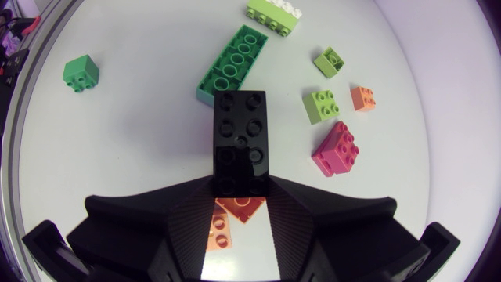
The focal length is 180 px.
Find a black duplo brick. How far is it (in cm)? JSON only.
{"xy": [239, 128], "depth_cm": 10.6}
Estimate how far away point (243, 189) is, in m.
0.102
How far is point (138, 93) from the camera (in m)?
0.144
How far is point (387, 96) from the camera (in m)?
0.260
